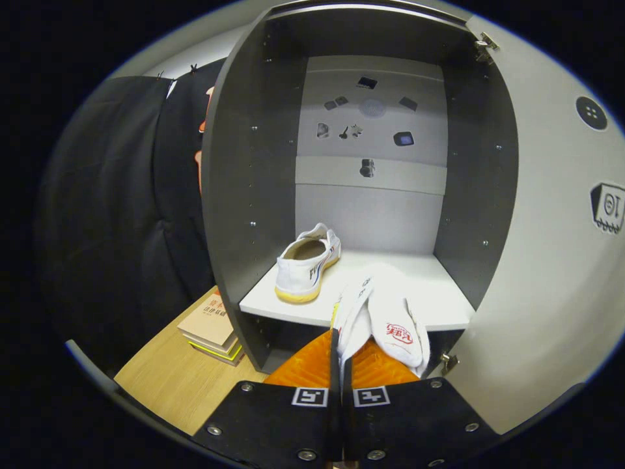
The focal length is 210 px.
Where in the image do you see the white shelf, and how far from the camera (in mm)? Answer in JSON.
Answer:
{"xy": [437, 294], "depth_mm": 290}

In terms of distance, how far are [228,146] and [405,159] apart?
1.237 feet

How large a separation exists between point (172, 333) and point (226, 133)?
658 mm

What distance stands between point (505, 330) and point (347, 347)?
0.180m

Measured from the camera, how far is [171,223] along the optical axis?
33.66 inches

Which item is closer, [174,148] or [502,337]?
[502,337]

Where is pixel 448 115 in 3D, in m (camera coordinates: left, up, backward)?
(-0.307, 0.334, -0.354)

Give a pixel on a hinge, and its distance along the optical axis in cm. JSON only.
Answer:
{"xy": [448, 363], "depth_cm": 21.7}

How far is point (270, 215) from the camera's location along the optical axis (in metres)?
0.380

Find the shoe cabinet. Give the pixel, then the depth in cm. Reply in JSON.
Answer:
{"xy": [254, 196], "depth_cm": 31.8}

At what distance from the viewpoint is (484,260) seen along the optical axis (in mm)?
225

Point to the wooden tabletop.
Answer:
(176, 385)

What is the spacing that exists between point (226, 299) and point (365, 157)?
427 mm

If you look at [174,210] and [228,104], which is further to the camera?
[174,210]

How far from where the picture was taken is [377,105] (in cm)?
40.6

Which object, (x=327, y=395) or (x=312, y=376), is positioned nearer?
(x=327, y=395)

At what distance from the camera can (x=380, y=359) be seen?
0.090 metres

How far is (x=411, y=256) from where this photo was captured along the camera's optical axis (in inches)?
17.83

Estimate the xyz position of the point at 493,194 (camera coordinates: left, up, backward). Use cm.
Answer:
(-24.4, 6.8, -21.1)

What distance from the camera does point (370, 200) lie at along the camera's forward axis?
1.548 ft

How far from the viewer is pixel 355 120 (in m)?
0.429
